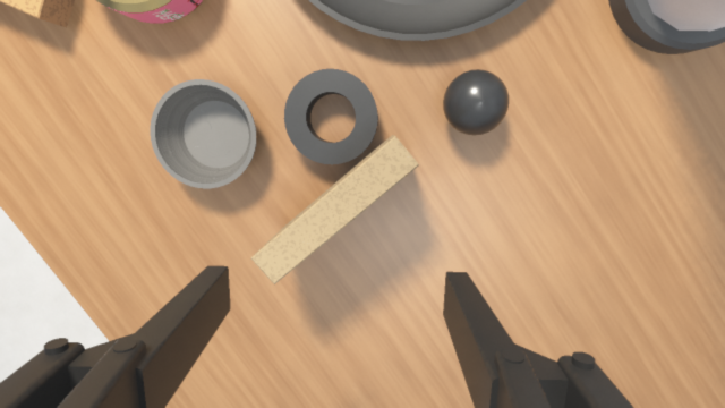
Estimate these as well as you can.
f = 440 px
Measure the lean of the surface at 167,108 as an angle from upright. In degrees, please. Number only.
17

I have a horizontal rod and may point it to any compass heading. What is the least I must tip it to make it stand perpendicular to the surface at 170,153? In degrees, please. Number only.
18

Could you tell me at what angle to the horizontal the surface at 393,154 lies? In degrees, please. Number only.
0

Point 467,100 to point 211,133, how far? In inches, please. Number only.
7

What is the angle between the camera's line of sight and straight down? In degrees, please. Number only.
10

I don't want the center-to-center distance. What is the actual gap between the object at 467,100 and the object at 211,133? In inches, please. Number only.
5

